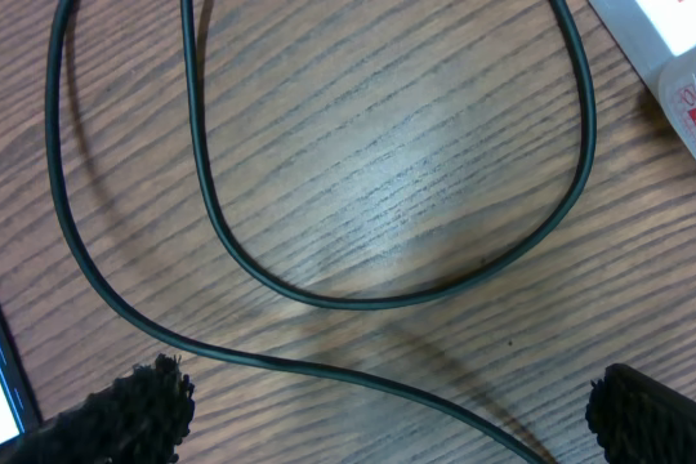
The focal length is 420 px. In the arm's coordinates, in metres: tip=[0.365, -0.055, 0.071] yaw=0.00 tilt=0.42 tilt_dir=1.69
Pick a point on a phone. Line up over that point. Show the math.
Phone: pixel (14, 413)
Spot straight below the gripper: (410, 310)
Offset right in the image ≈ -0.171 m
Offset up in the image ≈ -0.047 m
Image right, in the arm's axes = (cos(yaw), sin(yaw)) = (cos(0.00), sin(0.00)) = (1.000, 0.000)
Image up, in the arm's axes = (-sin(yaw), cos(yaw)) = (0.000, 1.000)
Move = offset right × image right + offset up × image up = -0.171 × (1.000, 0.000) + (-0.047) × (0.000, 1.000) = (-0.171, -0.047) m
Target = tip + move = (0.365, -0.055) + (-0.171, -0.047) = (0.194, -0.102) m
Length of the move = √((-0.171)² + (-0.047)²) = 0.177 m
Already lined up (within 0.02 m)? 0.177 ≥ 0.02, so no
